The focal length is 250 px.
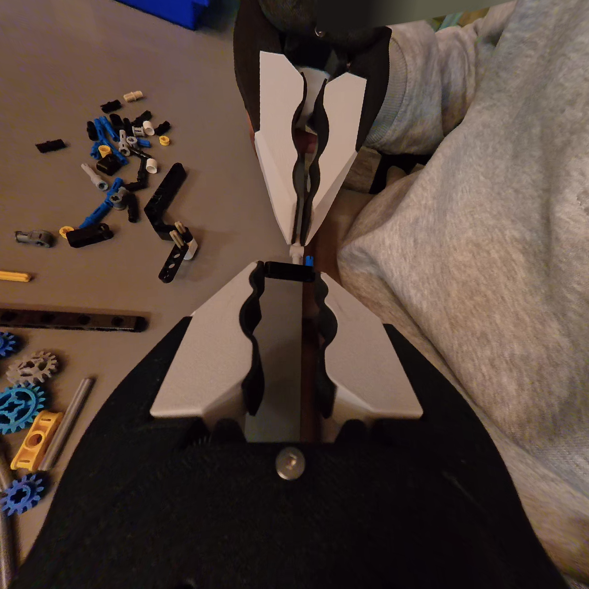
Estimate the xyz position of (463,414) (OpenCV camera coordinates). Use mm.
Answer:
(43, 31, 63)

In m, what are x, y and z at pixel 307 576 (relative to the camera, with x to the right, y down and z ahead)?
(0.002, 0.043, 0.037)

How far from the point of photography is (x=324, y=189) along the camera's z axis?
14.7cm

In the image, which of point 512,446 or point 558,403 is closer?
point 558,403

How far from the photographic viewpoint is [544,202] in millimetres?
151

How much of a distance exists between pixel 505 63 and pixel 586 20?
6.6 cm

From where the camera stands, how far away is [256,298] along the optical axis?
0.349ft

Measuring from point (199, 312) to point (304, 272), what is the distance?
7.0 centimetres

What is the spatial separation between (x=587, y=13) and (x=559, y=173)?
3.90 inches

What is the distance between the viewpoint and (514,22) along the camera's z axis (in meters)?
0.201

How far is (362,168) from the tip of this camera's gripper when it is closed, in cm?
22.4

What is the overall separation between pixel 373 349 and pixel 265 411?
0.093 metres

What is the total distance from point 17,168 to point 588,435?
34.7 centimetres

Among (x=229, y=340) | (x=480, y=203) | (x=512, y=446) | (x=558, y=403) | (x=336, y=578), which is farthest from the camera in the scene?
(x=480, y=203)

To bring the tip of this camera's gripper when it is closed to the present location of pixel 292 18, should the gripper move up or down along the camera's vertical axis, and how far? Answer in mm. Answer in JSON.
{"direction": "up", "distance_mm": 131}

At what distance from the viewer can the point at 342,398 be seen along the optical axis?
6.9 centimetres

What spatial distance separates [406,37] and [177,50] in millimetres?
236

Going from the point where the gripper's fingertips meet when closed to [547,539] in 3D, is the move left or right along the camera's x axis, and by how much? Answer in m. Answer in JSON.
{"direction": "right", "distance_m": 0.173}

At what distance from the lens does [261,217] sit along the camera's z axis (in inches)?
8.11

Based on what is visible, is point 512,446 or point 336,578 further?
point 512,446

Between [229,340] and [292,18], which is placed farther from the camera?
[292,18]

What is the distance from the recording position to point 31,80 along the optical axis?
0.656 feet

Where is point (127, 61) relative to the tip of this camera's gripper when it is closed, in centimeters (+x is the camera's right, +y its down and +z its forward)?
(-16.3, -21.2, 8.7)

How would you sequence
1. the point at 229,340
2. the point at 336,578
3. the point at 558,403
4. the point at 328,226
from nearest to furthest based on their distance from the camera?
the point at 336,578, the point at 229,340, the point at 558,403, the point at 328,226

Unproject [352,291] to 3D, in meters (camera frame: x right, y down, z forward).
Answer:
(0.047, -0.002, 0.201)

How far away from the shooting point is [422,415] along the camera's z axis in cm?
6.3

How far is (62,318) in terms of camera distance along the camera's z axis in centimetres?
13.1
